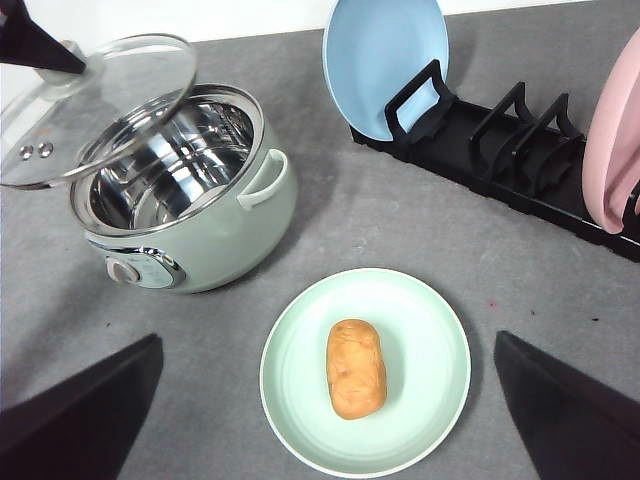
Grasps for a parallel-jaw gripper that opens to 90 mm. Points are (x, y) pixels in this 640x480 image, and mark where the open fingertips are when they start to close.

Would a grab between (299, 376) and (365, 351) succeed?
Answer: No

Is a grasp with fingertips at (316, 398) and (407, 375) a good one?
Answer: Yes

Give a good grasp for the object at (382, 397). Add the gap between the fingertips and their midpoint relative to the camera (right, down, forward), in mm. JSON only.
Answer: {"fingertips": [[321, 374], [397, 365]], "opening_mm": 72, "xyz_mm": [28, 122, 420]}

